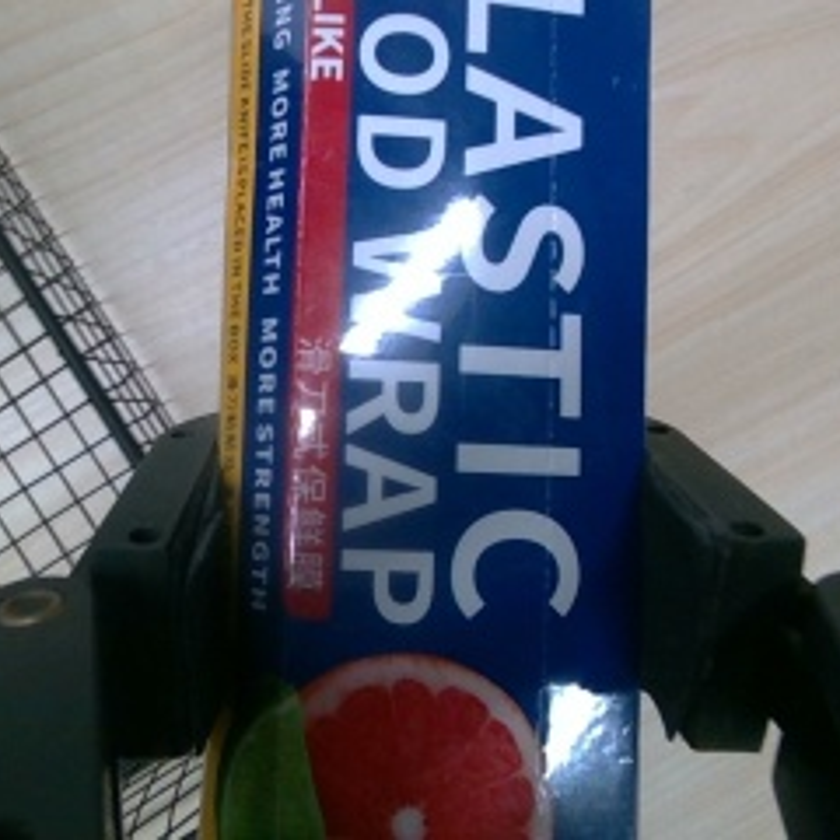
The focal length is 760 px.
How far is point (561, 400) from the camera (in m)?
0.08
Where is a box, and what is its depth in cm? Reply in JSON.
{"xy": [435, 327], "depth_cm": 8.2}
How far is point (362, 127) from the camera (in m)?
0.08
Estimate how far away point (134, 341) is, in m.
0.25
